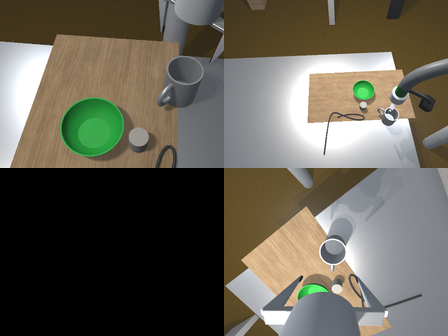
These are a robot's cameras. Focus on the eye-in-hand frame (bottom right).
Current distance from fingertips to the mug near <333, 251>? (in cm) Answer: 16.5 centimeters from the fingertips.
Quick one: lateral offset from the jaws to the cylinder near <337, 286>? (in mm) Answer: Something like 15 millimeters to the right.
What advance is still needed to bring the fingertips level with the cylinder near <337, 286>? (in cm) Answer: The cylinder near <337, 286>: 13.4 centimeters.
